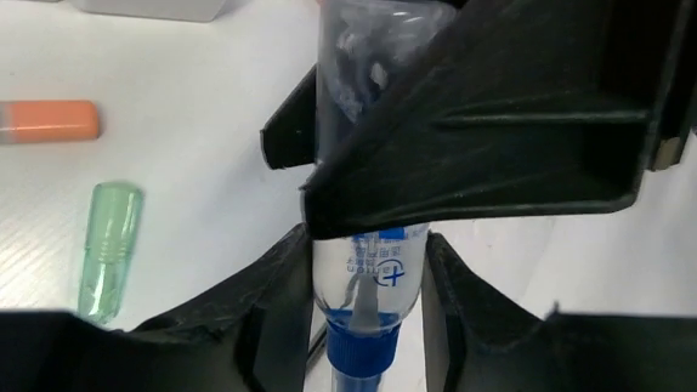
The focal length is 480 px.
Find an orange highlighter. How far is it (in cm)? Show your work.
Position in the image: (28, 121)
Opposite edges: (50, 101), (50, 141)
Size in pixels = 141 − 101 = 40 px
Physical size ≈ 2.3 cm
Depth = focal length × physical size / size in pixels = 480 × 2.3 / 40 = 27.6 cm
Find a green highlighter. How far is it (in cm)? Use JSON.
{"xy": [117, 200], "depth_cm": 29.0}
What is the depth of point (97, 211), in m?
0.29
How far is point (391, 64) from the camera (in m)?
0.10
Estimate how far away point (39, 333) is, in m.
0.04
